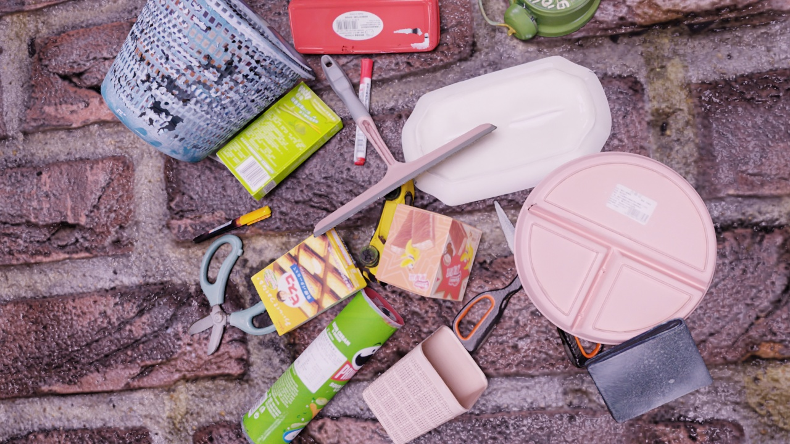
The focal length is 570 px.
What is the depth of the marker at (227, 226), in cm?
79.5
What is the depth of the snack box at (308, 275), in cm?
71.8
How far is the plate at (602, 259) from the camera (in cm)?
66.1
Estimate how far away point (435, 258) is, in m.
0.646
